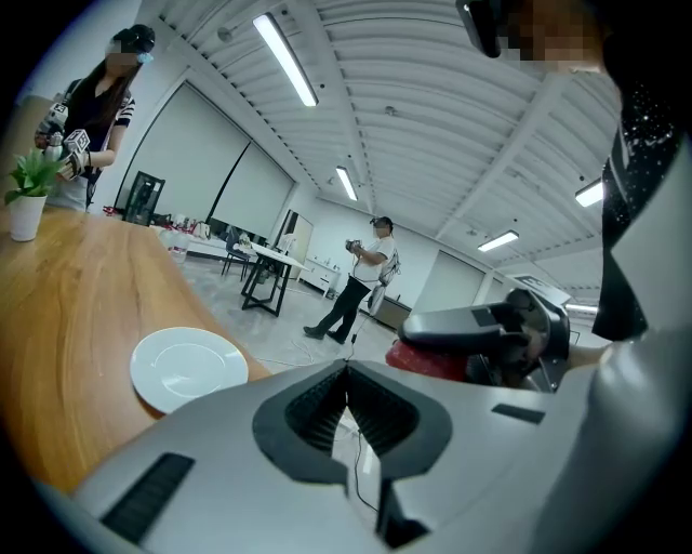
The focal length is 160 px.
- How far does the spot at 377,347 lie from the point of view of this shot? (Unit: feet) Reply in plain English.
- About 8.8 feet.
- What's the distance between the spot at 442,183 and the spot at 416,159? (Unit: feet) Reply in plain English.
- The distance is about 2.1 feet.
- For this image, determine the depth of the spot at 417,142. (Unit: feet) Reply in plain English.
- About 6.0 feet.
